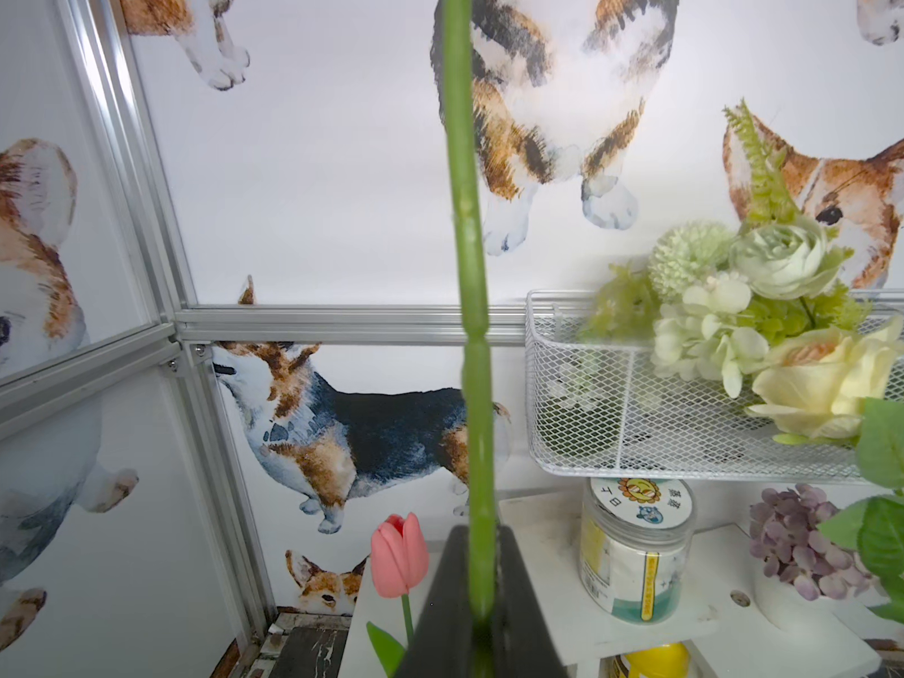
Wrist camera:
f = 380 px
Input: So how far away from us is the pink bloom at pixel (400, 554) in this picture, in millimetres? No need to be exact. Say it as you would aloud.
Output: Two hundred thirty-seven millimetres
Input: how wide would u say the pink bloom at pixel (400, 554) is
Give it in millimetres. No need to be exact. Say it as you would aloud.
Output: Thirty-five millimetres
